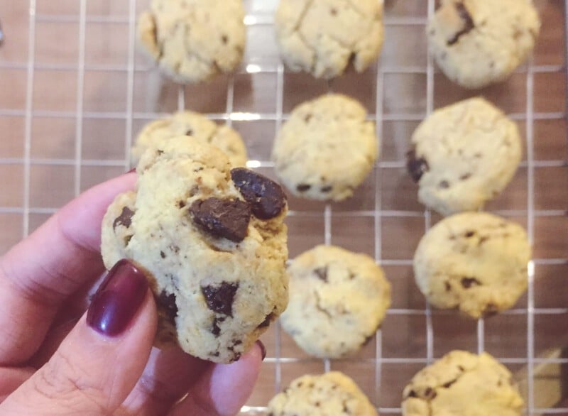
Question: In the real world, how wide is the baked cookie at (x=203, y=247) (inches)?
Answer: 1.5

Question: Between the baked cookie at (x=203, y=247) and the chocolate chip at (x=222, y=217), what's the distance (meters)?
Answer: 0.008

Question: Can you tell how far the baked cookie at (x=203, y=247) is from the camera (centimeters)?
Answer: 16.5

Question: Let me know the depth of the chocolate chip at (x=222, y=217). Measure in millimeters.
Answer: 162

